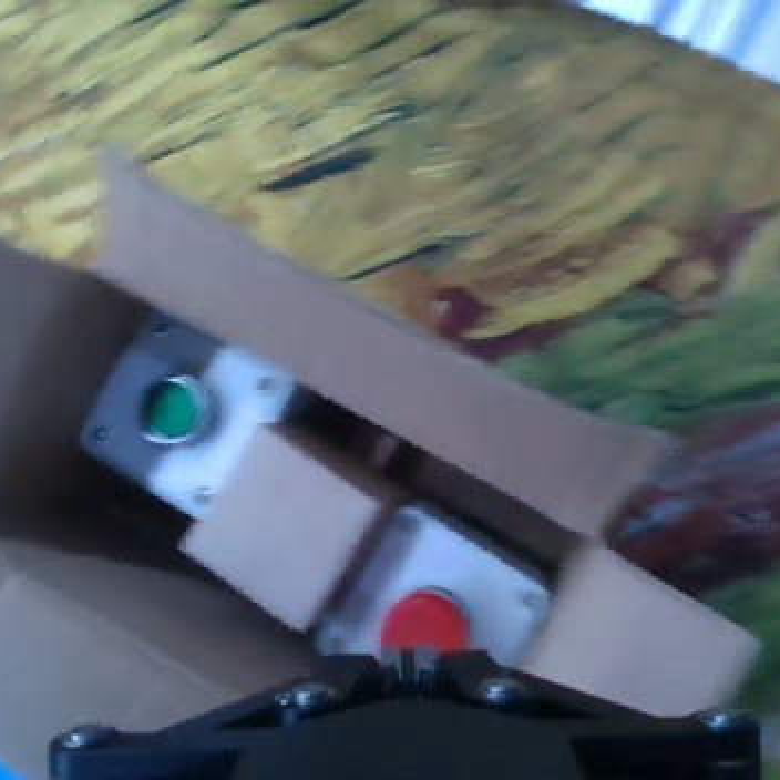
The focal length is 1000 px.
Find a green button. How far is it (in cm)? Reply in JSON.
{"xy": [178, 408], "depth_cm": 41.0}
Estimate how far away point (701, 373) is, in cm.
47.3
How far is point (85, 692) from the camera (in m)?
0.347
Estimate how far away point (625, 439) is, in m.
0.299
